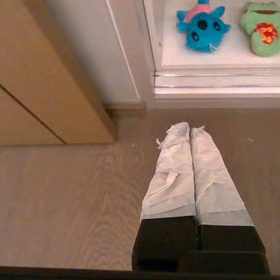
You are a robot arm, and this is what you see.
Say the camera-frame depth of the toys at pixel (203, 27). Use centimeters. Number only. 71
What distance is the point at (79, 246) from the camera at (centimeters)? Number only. 66
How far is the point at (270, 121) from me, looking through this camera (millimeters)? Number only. 713
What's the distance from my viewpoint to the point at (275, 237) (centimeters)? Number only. 59
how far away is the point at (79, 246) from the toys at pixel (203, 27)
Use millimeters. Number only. 690
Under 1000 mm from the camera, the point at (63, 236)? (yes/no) yes
